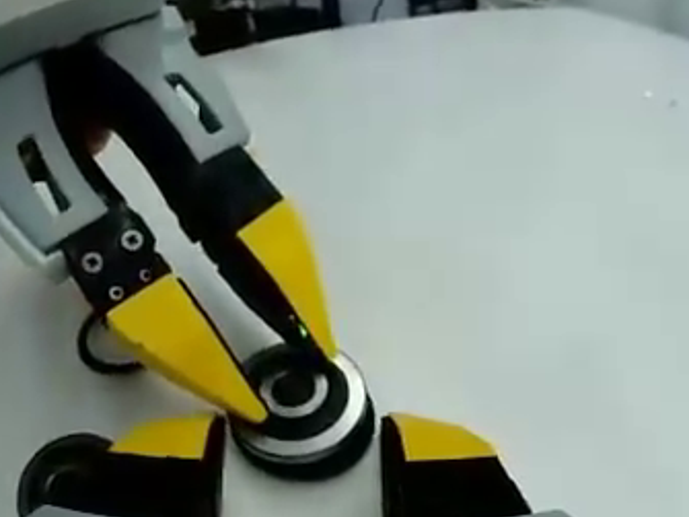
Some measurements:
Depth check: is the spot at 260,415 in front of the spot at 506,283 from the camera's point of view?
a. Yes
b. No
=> a. Yes
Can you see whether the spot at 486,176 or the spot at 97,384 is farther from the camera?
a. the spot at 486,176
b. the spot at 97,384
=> a. the spot at 486,176
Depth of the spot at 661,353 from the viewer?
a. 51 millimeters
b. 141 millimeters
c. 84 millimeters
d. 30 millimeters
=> b. 141 millimeters
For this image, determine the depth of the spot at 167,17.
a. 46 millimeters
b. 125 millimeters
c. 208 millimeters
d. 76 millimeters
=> b. 125 millimeters
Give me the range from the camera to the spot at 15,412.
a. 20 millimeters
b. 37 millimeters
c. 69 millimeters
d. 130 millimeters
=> d. 130 millimeters
